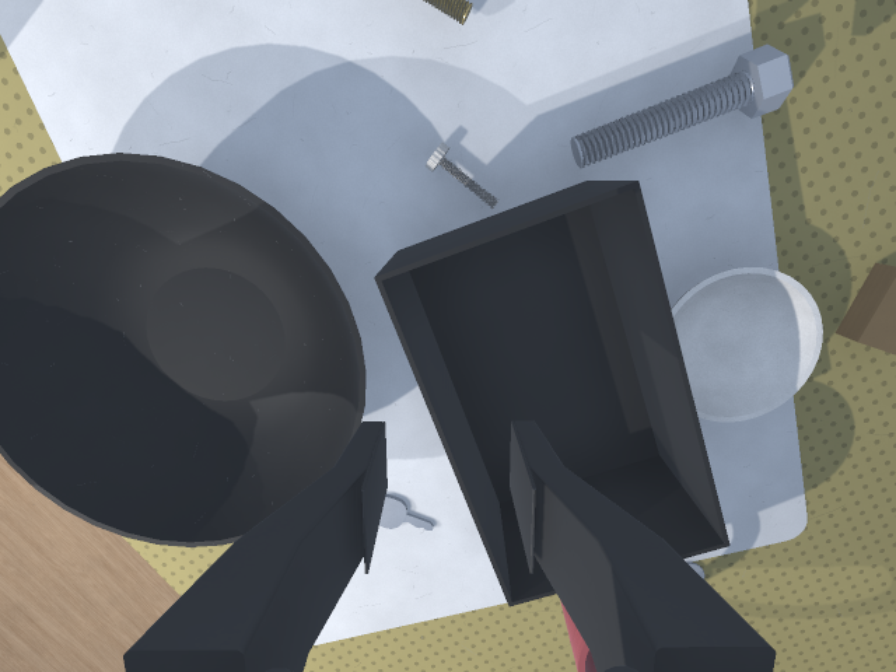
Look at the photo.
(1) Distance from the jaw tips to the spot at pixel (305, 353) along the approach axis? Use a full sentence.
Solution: The gripper's remaining advance to be level with the spot at pixel (305, 353) is 15.7 cm.
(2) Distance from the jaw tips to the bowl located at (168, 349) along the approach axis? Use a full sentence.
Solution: The gripper's remaining advance to be level with the bowl located at (168, 349) is 16.1 cm.
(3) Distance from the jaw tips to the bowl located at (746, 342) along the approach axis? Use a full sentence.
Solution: The gripper's remaining advance to be level with the bowl located at (746, 342) is 15.4 cm.
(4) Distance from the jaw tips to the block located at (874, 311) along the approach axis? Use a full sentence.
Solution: The gripper's remaining advance to be level with the block located at (874, 311) is 14.0 cm.
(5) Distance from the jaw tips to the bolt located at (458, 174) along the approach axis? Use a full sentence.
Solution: The gripper's remaining advance to be level with the bolt located at (458, 174) is 14.6 cm.
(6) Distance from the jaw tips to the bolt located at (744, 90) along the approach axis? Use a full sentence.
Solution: The gripper's remaining advance to be level with the bolt located at (744, 90) is 13.1 cm.
